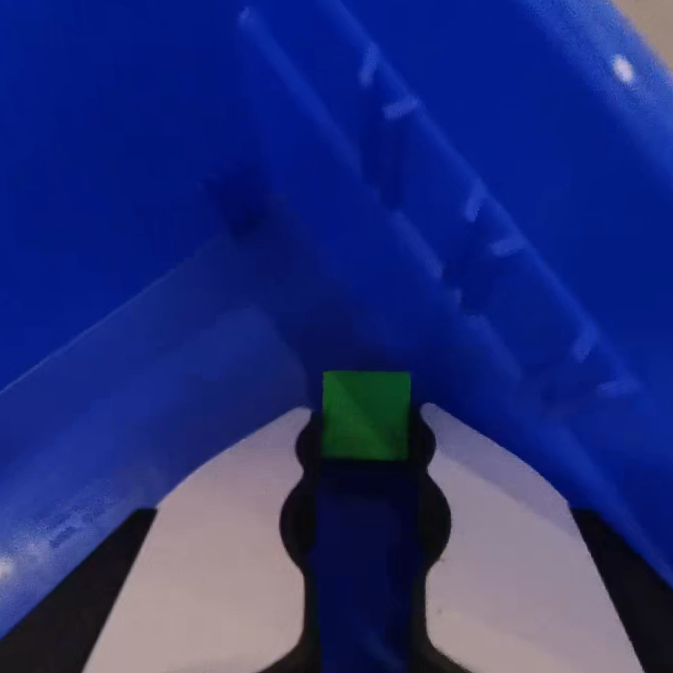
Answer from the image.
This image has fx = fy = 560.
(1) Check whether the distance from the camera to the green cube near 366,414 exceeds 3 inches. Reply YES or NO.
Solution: YES
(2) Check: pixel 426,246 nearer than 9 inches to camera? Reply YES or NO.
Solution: YES
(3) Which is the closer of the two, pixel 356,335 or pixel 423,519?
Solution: pixel 423,519
